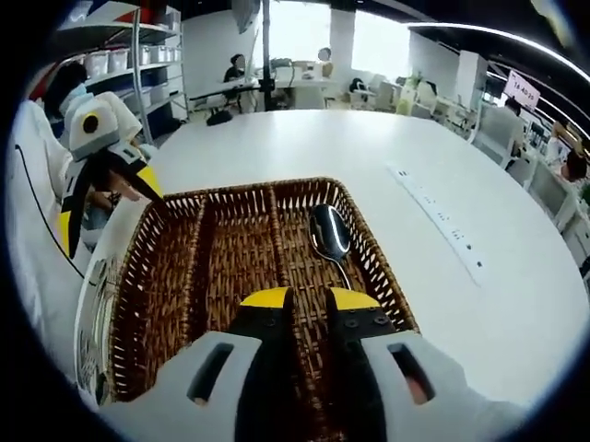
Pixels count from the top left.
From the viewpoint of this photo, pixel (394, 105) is 12 ft away.
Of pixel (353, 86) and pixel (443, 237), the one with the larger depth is pixel (353, 86).
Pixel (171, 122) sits 8 ft from the camera.
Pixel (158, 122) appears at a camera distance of 7 ft.
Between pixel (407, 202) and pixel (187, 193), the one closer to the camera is pixel (187, 193).
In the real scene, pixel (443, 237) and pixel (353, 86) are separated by 15 ft, point to point.
